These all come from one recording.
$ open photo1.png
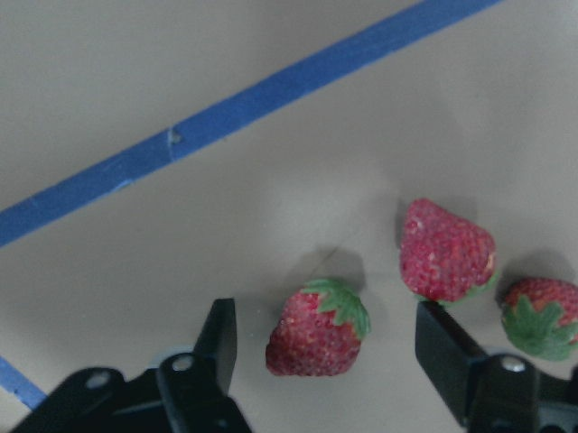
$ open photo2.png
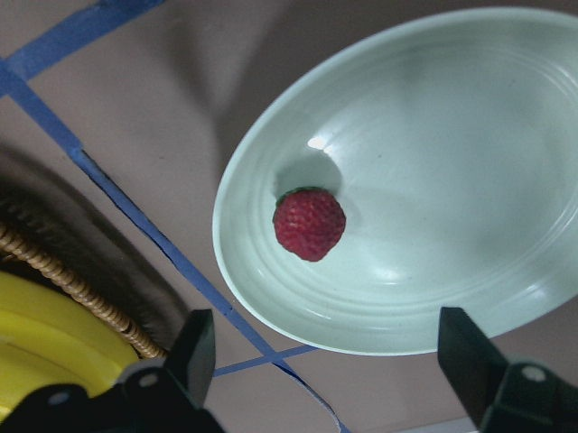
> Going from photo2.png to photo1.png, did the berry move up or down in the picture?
Down
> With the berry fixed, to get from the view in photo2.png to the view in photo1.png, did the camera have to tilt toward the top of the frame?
Yes
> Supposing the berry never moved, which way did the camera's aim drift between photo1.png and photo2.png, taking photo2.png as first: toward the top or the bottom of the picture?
The top
